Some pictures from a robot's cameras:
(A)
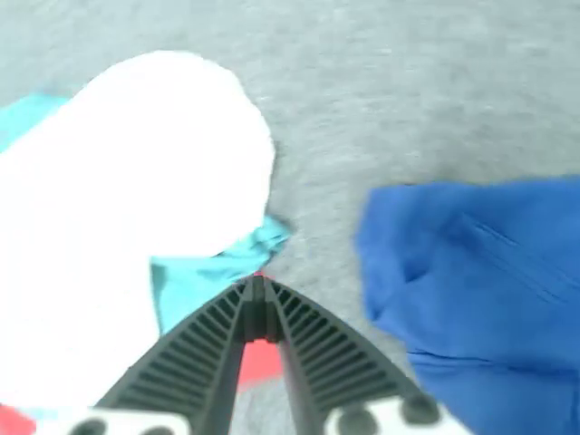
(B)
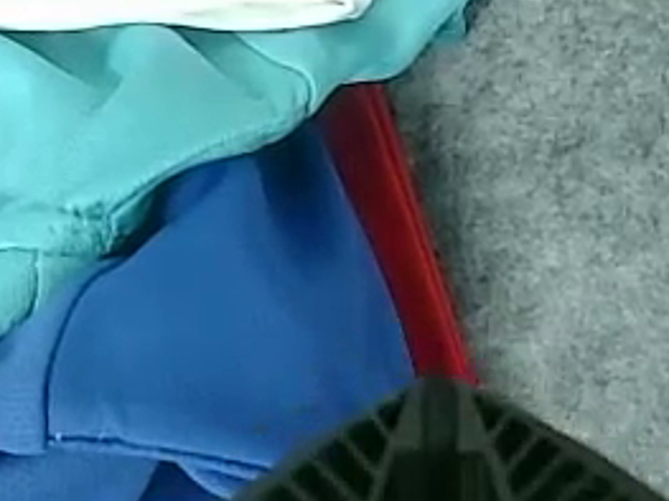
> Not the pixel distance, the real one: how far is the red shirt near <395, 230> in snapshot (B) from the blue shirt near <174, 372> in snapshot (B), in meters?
0.075
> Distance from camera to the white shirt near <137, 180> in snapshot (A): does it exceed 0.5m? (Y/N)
N
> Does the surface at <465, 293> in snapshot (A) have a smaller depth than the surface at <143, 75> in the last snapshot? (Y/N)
N
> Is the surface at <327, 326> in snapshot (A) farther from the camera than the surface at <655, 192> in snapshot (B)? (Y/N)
N
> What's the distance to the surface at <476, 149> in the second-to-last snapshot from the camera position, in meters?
0.318
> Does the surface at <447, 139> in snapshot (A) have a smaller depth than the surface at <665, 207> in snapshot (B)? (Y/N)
N
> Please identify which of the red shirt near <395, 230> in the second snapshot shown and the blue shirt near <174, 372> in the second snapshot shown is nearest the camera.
blue shirt
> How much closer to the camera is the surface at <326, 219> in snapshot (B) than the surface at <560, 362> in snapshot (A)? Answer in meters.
0.043
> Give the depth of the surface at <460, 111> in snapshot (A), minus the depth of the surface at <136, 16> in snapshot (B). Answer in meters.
0.100
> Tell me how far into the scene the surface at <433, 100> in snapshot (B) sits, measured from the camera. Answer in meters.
0.256
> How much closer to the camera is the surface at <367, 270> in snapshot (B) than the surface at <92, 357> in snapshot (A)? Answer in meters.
0.066
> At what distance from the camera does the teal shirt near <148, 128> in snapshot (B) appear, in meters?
0.210
